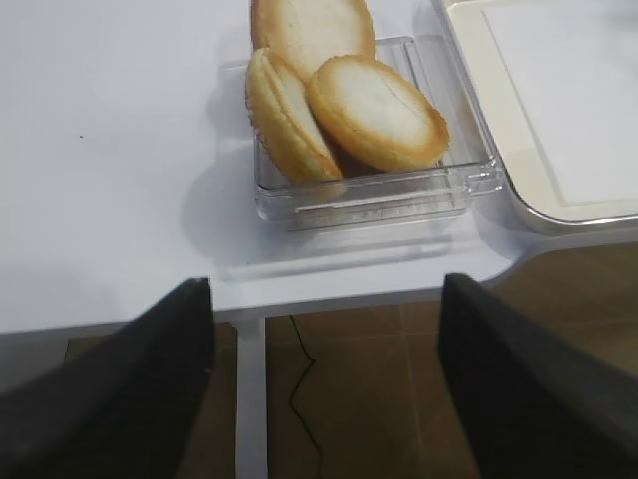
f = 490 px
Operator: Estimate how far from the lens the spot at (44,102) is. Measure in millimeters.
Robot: Close to 386 mm.
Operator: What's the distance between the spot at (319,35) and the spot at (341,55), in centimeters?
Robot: Looks like 2.3 cm.
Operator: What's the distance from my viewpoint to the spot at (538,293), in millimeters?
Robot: It's about 1112 mm away.
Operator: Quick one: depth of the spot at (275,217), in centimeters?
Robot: Roughly 27.1 cm from the viewpoint.
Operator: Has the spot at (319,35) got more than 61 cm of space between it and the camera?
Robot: No
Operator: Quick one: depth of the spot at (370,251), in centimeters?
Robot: Its depth is about 29.6 cm.
